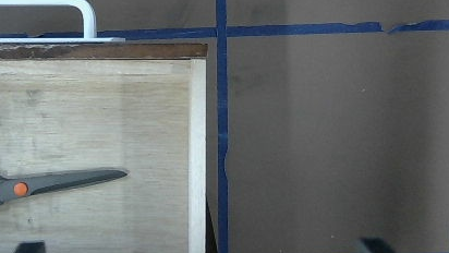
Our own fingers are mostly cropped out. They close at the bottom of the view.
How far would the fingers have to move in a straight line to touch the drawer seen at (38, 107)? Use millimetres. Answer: 254 mm
